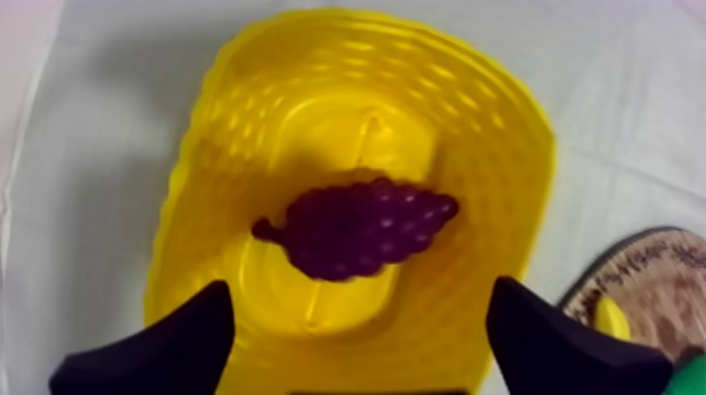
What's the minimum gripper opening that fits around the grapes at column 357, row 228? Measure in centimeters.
6.2cm.

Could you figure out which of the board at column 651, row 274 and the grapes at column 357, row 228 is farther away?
The board.

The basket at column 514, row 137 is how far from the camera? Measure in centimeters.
22.8cm.

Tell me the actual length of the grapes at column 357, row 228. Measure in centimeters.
13.0cm.

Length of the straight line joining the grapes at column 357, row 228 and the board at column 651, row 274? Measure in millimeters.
304mm.

